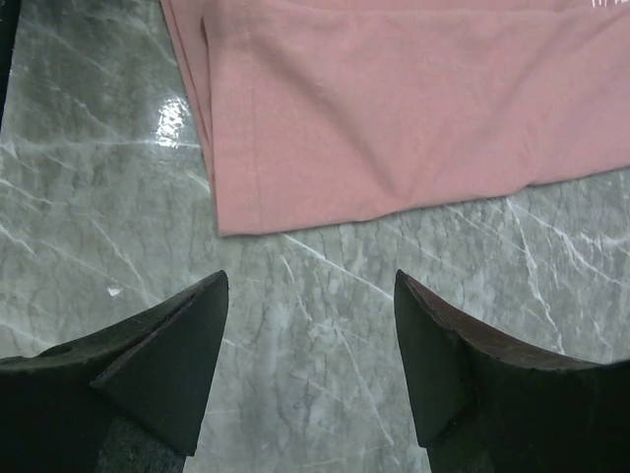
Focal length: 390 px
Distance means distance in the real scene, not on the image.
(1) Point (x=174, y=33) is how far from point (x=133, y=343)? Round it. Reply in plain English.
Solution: ~21 centimeters
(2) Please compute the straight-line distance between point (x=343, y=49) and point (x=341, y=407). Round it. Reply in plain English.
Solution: Close to 23 centimeters.
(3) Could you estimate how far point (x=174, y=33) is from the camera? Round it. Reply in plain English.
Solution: 23 centimeters, roughly.
